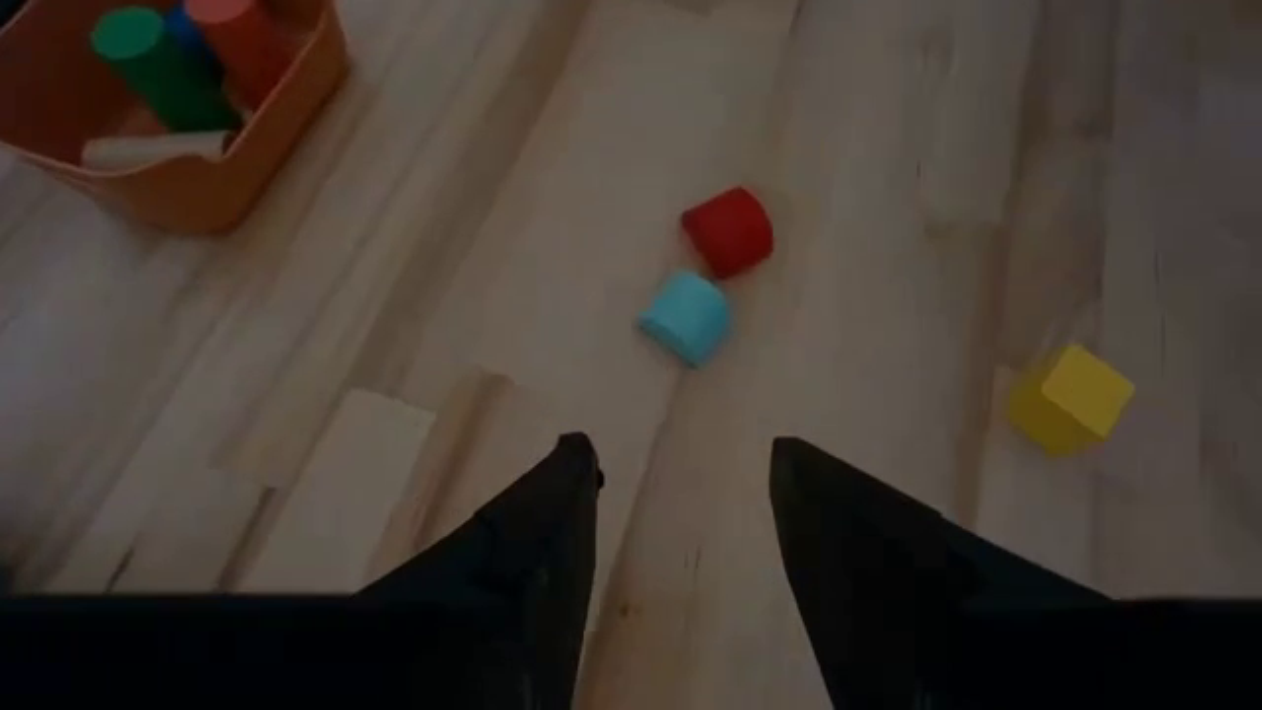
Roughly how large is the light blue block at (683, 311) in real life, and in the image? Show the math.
Real size ≈ 3.5 cm
Edges: (658, 292), (720, 340)
Apparent size = √((720 − 658)² + (340 − 292)²) = 78 px
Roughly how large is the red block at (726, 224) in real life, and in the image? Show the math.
Real size ≈ 3.7 cm
Edges: (713, 197), (748, 268)
Apparent size = √((748 − 713)² + (268 − 197)²) = 79 px
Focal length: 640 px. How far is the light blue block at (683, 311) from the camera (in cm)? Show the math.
Distance from the camera = focal length × real size / apparent size = 640 × 3.5 / 78 = 28.7 cm
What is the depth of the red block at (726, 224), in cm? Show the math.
Distance from the camera = focal length × real size / apparent size = 640 × 3.7 / 79 = 30.0 cm
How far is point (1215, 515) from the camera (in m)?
0.272
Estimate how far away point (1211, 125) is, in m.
0.353
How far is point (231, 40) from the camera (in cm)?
28.1
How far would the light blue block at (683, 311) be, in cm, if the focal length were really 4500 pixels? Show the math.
Distance from the camera = focal length × real size / apparent size = 4500 × 3.5 / 78 = 201.9 cm
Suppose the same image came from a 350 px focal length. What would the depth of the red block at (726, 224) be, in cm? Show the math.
Distance from the camera = focal length × real size / apparent size = 350 × 3.7 / 79 = 16.4 cm
